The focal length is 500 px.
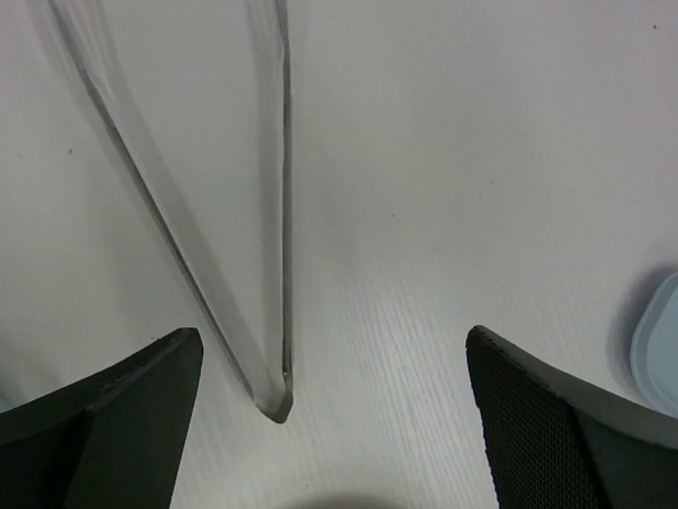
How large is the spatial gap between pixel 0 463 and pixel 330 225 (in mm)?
255

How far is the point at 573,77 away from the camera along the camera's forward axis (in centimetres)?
36.1

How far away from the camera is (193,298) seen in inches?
11.26

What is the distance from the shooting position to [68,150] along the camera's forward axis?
0.915ft

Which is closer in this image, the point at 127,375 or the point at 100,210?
the point at 127,375

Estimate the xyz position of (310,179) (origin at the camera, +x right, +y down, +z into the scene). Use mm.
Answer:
(-18, -46, 309)

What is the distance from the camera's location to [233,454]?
28.2 centimetres

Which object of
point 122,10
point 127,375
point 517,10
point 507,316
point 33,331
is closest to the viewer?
point 127,375

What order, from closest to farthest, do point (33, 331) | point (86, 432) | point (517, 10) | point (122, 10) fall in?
1. point (86, 432)
2. point (33, 331)
3. point (122, 10)
4. point (517, 10)

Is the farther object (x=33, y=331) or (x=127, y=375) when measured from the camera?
(x=33, y=331)

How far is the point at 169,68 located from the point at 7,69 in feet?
0.29

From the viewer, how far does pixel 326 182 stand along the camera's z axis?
31.2 centimetres

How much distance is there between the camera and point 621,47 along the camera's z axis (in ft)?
1.23

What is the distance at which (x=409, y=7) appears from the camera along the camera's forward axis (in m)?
0.34

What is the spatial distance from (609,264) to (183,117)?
0.30m

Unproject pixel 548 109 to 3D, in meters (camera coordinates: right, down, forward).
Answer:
(0.145, -0.101, 0.354)

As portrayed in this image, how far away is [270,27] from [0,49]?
0.503 ft

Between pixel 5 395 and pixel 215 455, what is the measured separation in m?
0.12

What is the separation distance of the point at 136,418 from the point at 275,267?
0.651 ft

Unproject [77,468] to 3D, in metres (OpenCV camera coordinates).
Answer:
(-0.043, 0.035, 0.079)

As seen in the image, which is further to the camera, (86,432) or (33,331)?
(33,331)

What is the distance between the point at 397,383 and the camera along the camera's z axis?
0.31m

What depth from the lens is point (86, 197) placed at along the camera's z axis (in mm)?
278
